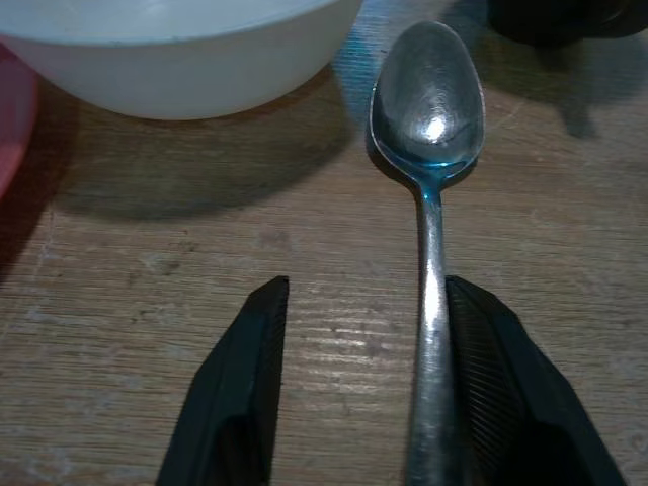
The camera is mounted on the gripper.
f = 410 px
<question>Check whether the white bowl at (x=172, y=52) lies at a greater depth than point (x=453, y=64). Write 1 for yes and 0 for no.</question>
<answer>0</answer>
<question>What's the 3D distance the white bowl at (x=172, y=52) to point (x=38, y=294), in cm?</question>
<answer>7.3 centimetres</answer>
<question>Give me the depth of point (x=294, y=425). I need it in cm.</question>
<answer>9.4 centimetres</answer>
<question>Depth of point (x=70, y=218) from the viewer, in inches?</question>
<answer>4.8 inches</answer>
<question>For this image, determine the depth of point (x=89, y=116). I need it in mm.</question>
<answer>141 millimetres</answer>
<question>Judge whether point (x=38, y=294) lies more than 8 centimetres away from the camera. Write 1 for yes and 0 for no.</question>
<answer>1</answer>
